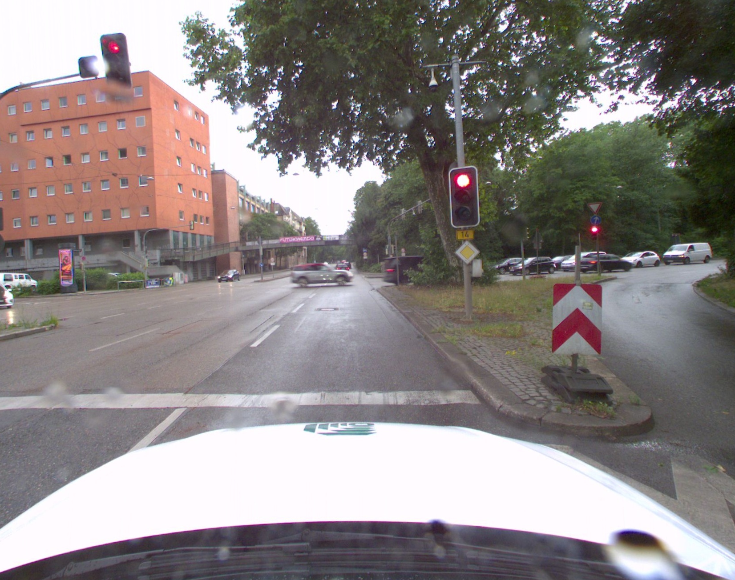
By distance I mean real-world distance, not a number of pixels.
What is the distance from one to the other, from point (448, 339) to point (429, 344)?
0.35m

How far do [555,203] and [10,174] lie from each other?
73.2 meters

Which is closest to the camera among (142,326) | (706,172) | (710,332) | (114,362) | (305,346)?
(114,362)

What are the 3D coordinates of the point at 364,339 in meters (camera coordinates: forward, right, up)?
(8.67, -0.11, -0.95)

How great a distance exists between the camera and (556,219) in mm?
56359

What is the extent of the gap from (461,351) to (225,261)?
74937mm

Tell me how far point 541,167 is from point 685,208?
3513 cm

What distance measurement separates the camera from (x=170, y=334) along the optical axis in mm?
9701

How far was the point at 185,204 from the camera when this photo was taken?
61390 millimetres

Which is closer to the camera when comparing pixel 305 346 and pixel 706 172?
pixel 305 346

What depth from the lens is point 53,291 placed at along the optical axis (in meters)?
39.1

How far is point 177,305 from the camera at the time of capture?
58.4ft

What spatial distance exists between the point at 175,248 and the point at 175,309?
139 feet

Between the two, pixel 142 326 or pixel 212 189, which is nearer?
pixel 142 326

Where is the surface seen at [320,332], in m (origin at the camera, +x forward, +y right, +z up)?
(9.67, -1.11, -0.92)

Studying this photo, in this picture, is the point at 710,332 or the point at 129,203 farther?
the point at 129,203

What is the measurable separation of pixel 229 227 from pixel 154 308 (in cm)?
6390

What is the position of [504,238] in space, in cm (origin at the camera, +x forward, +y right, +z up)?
(6480, 1975, 761)

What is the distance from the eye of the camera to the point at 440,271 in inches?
901

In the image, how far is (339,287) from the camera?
27404 mm

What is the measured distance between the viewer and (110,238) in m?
57.6

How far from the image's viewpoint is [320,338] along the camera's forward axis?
8.92 meters

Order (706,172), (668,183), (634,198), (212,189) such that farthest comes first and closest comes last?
(212,189) → (634,198) → (668,183) → (706,172)
